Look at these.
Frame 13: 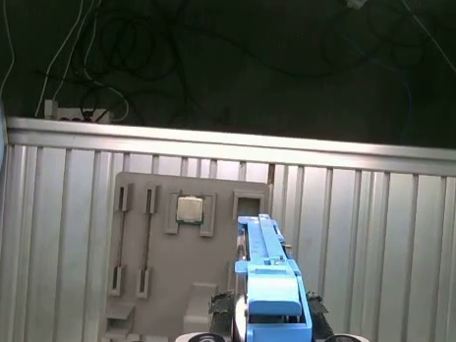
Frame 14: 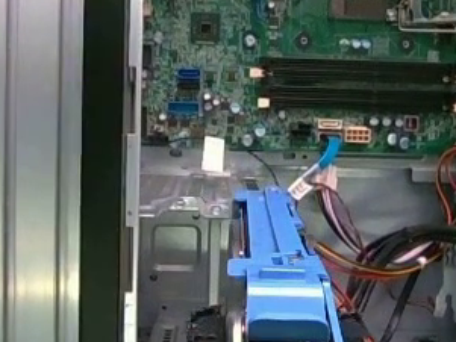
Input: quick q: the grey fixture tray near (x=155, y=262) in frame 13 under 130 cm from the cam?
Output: yes
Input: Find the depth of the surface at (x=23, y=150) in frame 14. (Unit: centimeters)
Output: 45 cm
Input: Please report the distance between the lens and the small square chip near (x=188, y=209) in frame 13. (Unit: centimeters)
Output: 51 cm
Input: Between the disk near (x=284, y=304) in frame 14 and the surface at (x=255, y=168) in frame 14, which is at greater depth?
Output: the surface at (x=255, y=168) in frame 14
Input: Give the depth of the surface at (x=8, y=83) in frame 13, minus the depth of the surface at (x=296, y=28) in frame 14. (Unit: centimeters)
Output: 95 cm
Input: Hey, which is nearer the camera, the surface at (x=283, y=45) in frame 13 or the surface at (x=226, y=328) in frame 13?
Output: the surface at (x=226, y=328) in frame 13
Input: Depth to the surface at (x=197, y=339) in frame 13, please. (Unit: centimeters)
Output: 11 cm
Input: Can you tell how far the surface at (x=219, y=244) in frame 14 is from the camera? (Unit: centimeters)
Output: 46 cm
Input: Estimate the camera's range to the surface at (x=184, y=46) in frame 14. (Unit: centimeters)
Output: 42 cm
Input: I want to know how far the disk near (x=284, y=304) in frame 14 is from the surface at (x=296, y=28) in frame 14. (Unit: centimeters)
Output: 32 cm
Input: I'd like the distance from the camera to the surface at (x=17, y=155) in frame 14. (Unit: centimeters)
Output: 45 cm
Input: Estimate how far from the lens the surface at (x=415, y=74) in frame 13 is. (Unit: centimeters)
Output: 134 cm
